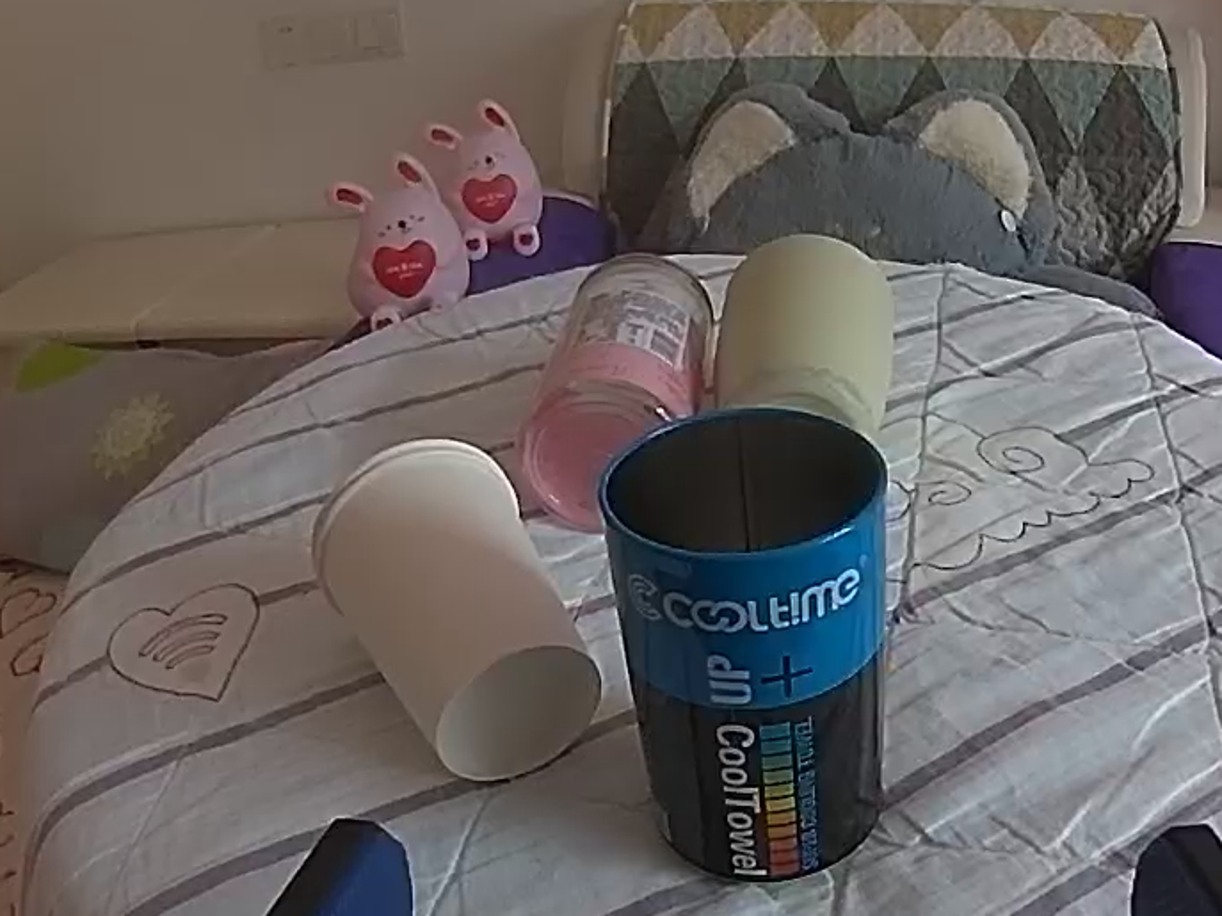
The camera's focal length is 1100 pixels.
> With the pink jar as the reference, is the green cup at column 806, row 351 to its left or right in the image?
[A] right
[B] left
A
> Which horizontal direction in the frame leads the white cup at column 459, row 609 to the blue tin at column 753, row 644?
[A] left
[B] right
B
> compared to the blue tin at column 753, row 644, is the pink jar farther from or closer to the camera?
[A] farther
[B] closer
A
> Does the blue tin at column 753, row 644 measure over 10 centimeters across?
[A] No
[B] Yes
A
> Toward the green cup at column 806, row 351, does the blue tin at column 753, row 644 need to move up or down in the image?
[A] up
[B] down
A
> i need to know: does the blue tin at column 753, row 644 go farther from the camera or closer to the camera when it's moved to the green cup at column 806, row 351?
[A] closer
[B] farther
B
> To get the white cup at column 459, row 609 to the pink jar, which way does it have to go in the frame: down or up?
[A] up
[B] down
A
